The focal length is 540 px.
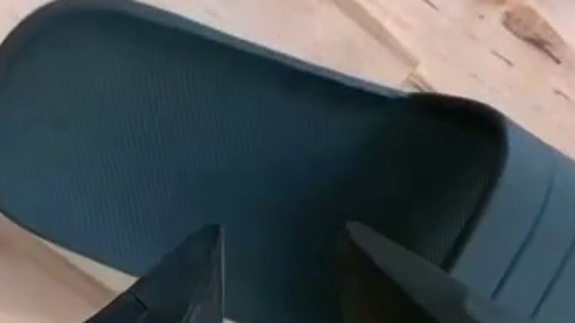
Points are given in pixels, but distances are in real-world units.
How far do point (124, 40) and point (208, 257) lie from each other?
0.099 metres

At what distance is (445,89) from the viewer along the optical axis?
20.2 centimetres

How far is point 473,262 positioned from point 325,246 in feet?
0.175

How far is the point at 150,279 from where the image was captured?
0.076 metres

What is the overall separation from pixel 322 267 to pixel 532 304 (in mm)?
66

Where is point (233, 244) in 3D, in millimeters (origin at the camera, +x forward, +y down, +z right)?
(183, 28, -19)

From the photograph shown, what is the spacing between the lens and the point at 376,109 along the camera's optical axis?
0.183 meters

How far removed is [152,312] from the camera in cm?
6.6

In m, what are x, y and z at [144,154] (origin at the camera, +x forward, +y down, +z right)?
(0.169, -0.002, -0.047)

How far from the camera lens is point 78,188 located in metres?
0.166

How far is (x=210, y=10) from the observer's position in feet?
0.568

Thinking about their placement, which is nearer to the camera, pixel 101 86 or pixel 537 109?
pixel 101 86

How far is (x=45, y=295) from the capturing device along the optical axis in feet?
0.575

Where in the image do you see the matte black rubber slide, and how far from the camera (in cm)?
[310,211], 18.5 cm

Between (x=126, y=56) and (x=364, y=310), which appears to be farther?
(x=126, y=56)

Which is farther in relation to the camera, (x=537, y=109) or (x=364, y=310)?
(x=537, y=109)

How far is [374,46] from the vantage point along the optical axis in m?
0.191

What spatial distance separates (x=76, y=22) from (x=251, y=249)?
93 millimetres
